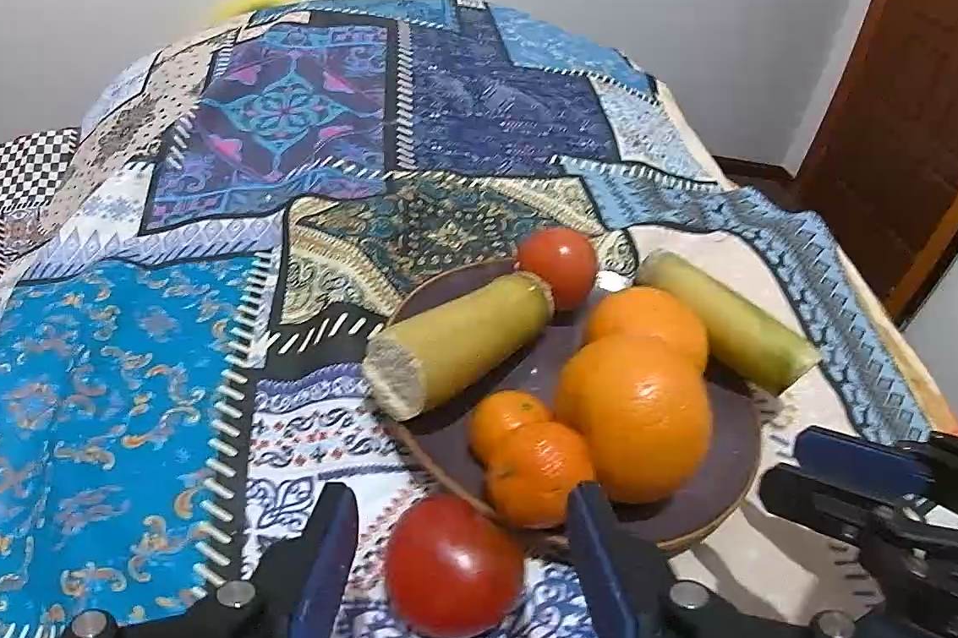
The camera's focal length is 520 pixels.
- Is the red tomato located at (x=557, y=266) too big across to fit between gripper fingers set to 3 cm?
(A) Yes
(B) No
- A
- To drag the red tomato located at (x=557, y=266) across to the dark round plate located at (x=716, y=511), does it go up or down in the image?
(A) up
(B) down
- B
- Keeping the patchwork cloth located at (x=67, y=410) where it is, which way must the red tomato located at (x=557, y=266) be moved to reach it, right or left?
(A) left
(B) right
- A
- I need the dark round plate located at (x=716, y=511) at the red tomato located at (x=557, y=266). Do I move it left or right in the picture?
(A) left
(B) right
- A
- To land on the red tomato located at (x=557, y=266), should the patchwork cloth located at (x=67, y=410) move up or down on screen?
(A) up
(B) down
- A
